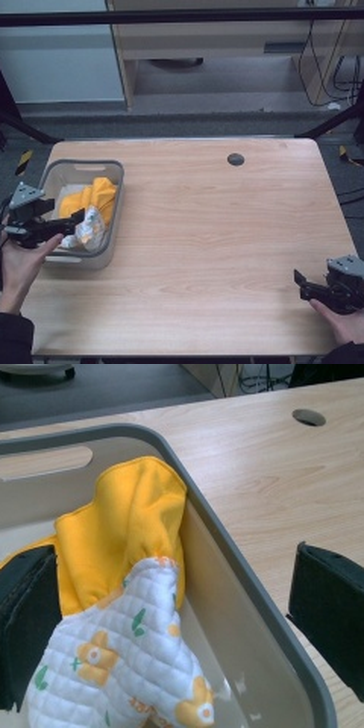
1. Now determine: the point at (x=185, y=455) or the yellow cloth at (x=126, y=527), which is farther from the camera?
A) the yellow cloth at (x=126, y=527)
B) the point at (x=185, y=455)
B)
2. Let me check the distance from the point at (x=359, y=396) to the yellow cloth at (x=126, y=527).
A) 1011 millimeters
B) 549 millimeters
B)
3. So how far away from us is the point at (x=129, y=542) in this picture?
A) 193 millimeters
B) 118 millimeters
A)
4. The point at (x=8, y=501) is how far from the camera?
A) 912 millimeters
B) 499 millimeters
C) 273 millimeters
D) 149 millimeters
C)
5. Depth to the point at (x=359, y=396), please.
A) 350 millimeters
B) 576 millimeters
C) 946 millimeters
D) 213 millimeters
B)
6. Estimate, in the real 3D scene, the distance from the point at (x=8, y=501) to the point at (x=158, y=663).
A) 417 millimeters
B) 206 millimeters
B)
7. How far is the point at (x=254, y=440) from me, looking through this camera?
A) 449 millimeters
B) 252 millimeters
A)
